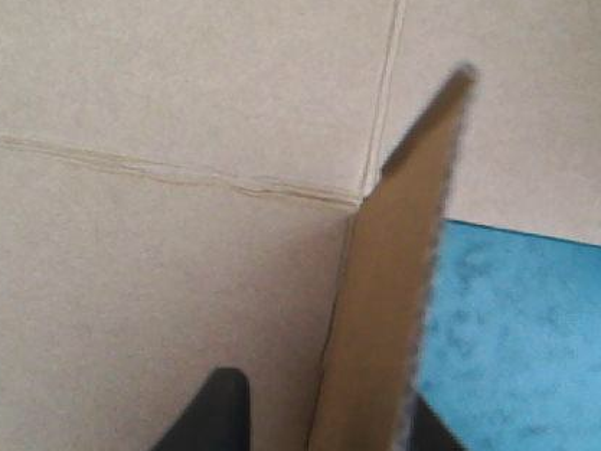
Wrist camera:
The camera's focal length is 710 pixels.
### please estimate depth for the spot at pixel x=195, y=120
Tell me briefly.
17.6 cm or so.

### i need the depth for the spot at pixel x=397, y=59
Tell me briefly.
Estimated at 17.7 cm.

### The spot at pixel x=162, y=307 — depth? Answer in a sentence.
The depth is 16.9 cm.

